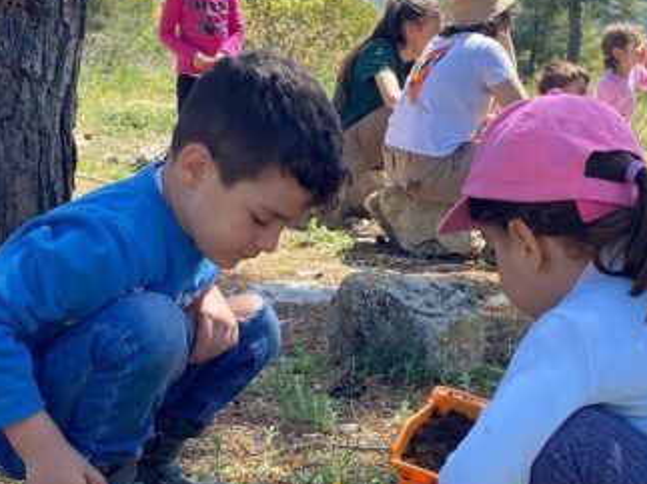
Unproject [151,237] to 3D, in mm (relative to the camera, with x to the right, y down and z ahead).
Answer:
(-300, -8, 2113)

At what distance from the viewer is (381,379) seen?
11.7 ft

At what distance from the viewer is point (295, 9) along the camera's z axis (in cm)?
2435

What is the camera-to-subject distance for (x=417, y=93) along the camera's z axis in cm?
571

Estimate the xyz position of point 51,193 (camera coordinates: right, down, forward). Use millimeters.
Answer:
(-784, -140, 3516)

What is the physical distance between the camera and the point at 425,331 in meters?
3.51

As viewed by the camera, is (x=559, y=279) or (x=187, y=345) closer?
(x=559, y=279)

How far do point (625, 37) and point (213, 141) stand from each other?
5.79m

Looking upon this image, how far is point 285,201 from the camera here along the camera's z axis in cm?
208

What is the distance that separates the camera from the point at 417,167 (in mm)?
5744

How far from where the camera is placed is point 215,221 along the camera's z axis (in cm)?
210

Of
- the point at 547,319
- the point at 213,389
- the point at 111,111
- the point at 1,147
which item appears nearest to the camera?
the point at 547,319

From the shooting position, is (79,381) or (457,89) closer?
(79,381)

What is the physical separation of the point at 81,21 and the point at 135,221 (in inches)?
61.9

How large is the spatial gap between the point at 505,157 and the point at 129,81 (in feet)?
43.2

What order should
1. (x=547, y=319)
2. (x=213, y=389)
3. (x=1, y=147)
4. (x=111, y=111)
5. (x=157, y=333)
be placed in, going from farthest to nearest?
(x=111, y=111)
(x=1, y=147)
(x=213, y=389)
(x=157, y=333)
(x=547, y=319)

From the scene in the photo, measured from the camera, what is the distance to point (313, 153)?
206 centimetres

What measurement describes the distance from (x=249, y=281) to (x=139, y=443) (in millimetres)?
2671

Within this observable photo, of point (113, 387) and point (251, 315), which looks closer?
point (113, 387)

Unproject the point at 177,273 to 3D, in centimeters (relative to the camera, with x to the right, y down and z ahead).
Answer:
(-26, 6, 218)

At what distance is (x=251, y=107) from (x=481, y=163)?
42 centimetres

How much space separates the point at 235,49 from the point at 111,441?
4.98 meters

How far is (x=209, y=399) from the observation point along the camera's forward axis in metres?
2.55
